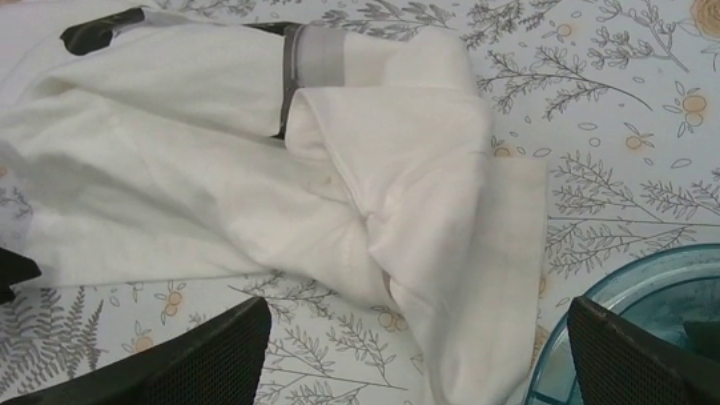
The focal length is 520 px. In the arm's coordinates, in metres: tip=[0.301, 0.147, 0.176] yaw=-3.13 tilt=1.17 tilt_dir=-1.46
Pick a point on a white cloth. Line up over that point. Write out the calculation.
White cloth: pixel (157, 173)
Where the gripper would land: (484, 353)
Gap right in the picture ≈ -0.195 m
Gap up in the picture ≈ 0.109 m
Picture right, in the arm's axes = (cos(yaw), sin(yaw)) = (cos(-3.13), sin(-3.13)) = (-1.000, -0.012)
Picture up, in the arm's axes = (-sin(yaw), cos(yaw)) = (0.012, -1.000)
Move = gap right · picture right + gap up · picture up = -0.195 · (-1.000, -0.012) + 0.109 · (0.012, -1.000) = (0.196, -0.107) m
Goal = tip + move = (0.301, 0.147) + (0.196, -0.107) = (0.497, 0.040) m
Length of the move = √(0.196² + (-0.107)²) = 0.223 m
Already lined up (within 0.02 m)? 0.223 ≥ 0.02, so no
